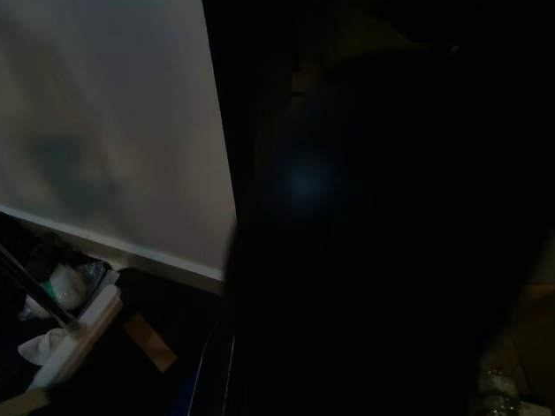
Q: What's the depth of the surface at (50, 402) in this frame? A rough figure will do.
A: About 63 centimeters.
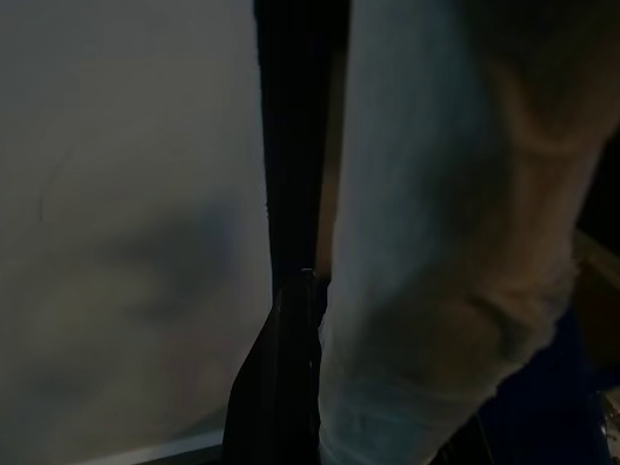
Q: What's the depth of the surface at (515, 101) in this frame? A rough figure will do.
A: About 5 centimeters.
